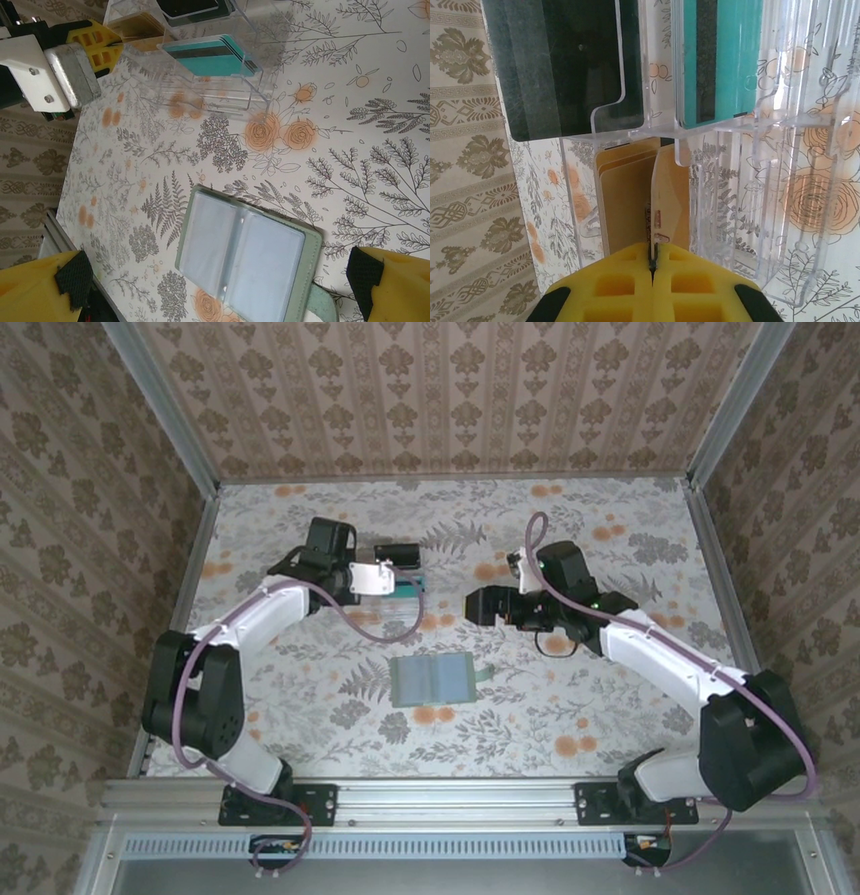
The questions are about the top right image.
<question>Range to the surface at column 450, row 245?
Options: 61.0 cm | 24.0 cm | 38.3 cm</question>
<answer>38.3 cm</answer>
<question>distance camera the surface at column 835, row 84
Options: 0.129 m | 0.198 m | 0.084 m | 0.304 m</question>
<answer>0.129 m</answer>
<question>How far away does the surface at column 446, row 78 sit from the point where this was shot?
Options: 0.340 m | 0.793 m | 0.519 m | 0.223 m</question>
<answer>0.340 m</answer>
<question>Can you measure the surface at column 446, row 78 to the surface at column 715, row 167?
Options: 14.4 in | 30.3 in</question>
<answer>14.4 in</answer>
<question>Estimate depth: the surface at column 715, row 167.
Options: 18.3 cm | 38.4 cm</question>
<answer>18.3 cm</answer>
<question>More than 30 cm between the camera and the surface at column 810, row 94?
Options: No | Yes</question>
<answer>No</answer>
